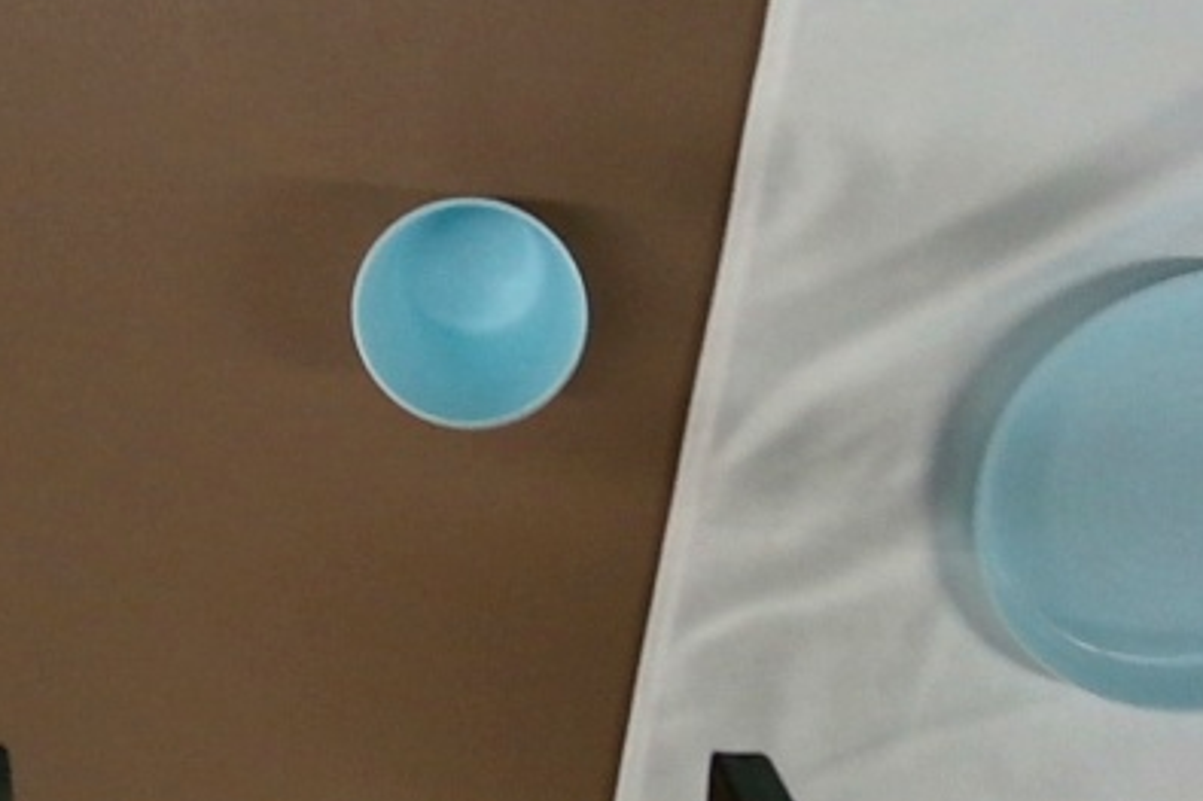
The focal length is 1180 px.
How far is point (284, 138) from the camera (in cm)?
45.4
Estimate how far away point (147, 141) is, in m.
0.457
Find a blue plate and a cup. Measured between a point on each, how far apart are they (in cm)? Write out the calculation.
Blue plate: pixel (1189, 485), depth ~ 46.5 cm
Cup: pixel (467, 312), depth ~ 46.3 cm
Offset in the image plane ~ 29.5 cm
Depth offset = 46.5 - 46.3 = 0.2 cm
Distance = sqrt(offset in the image plane**2 + depth offset**2) = sqrt(29.5**2 + 0.2**2) = 29.5 cm
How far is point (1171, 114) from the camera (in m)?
0.432
